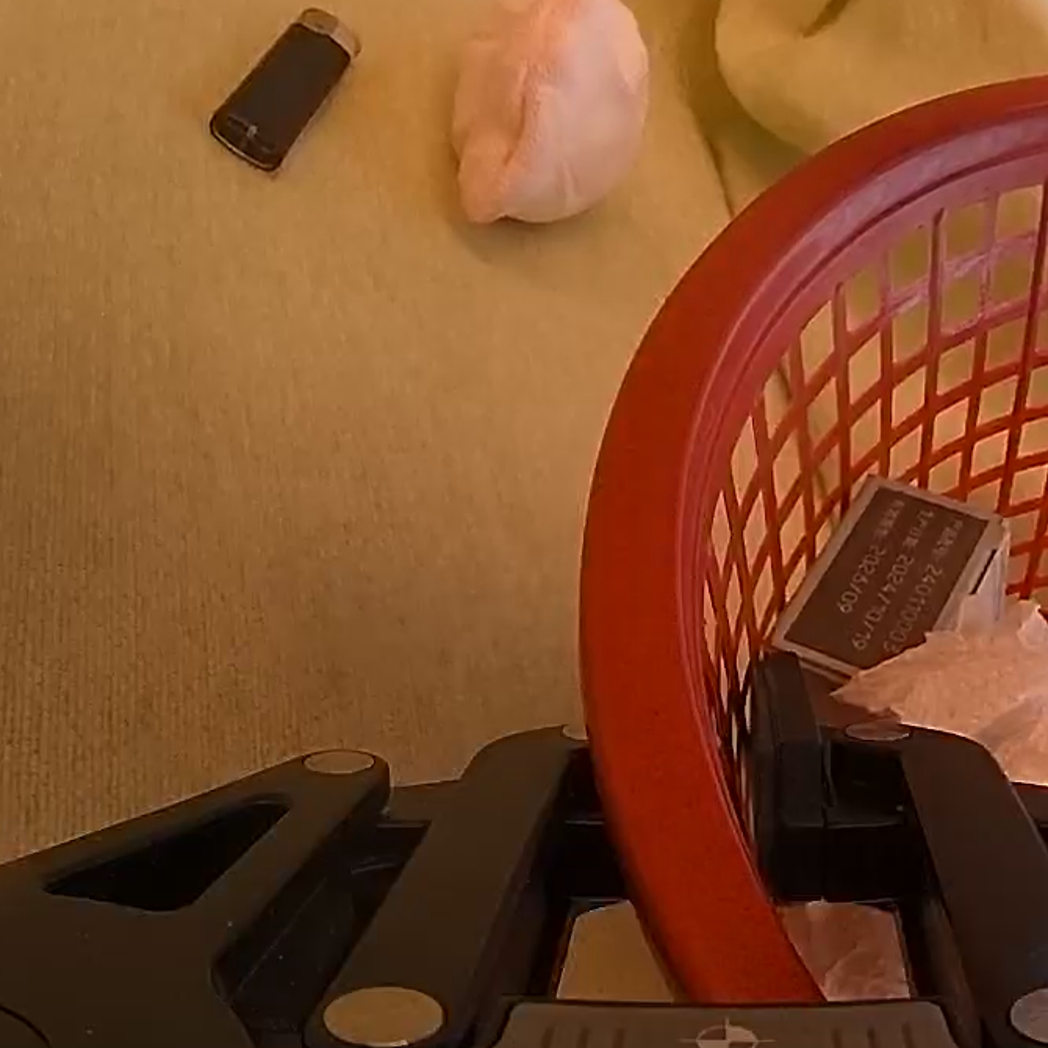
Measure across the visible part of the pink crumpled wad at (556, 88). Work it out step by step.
Physical size ~ 7.3 cm
Opposite edges: (455, 88), (649, 88)
Apparent size = 649 - 455 = 194 px
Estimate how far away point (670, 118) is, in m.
0.603
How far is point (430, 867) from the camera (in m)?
0.073
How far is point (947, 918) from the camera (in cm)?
6.8
